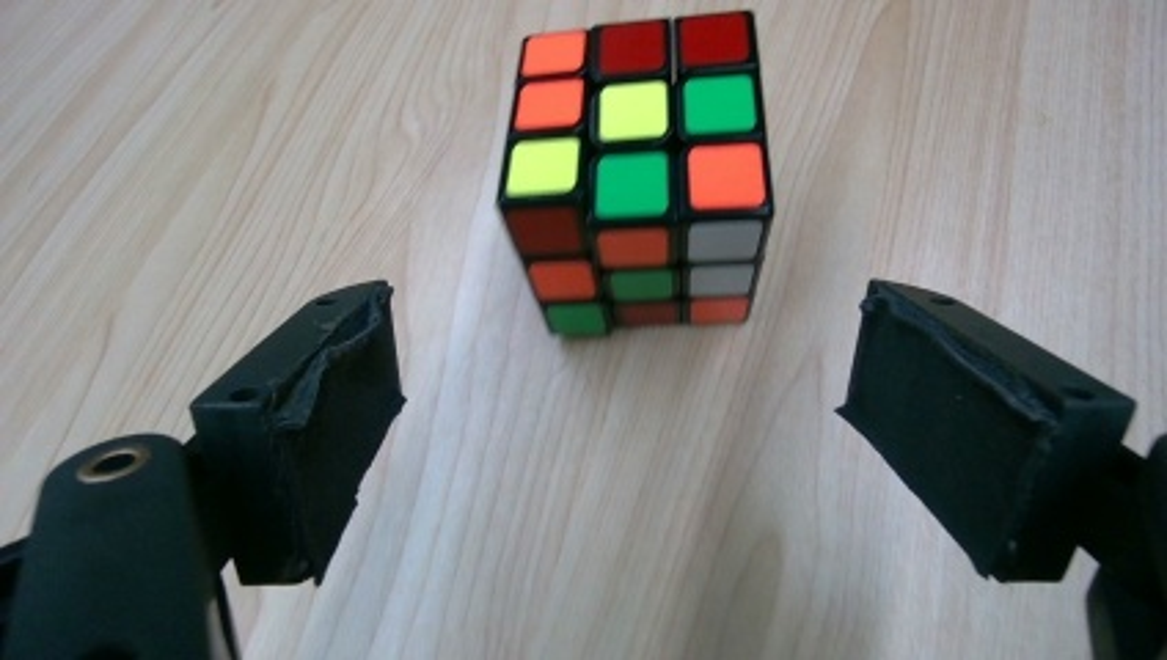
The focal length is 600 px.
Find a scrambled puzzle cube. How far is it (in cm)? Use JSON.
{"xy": [634, 185], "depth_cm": 12.5}
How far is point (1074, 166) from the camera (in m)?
0.168
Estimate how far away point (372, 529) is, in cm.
16.1
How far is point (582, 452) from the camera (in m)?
0.159
